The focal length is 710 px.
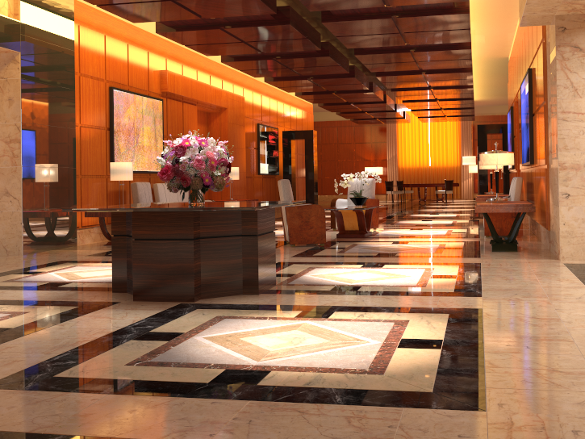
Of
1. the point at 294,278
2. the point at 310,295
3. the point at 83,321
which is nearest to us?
the point at 83,321

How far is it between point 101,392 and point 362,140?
1194 inches

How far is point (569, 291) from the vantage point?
572 centimetres

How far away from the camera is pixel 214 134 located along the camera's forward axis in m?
17.4

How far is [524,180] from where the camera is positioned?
12718 mm

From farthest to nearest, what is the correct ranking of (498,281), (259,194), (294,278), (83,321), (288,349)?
(259,194), (294,278), (498,281), (83,321), (288,349)

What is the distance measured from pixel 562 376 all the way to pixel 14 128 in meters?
8.45

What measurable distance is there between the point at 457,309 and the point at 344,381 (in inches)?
77.0

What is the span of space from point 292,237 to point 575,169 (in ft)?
13.2

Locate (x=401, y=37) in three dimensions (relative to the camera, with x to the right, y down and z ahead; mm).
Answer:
(1798, -3005, 11576)

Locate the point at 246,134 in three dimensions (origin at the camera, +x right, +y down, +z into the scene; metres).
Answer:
(-1.23, -2.29, 19.22)

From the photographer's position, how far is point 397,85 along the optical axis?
17635 mm

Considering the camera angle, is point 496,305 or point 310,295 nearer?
point 496,305

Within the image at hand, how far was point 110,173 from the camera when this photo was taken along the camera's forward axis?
436 inches

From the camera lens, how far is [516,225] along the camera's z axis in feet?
29.2

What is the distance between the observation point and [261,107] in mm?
20573

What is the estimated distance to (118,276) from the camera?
6291mm

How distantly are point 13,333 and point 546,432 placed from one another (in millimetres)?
3393

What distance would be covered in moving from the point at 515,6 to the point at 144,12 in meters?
7.22

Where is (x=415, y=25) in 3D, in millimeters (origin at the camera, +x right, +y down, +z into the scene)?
(1868, -2958, 10660)

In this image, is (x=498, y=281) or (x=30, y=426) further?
(x=498, y=281)

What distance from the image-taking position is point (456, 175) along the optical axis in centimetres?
3200

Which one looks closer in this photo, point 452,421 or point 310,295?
point 452,421
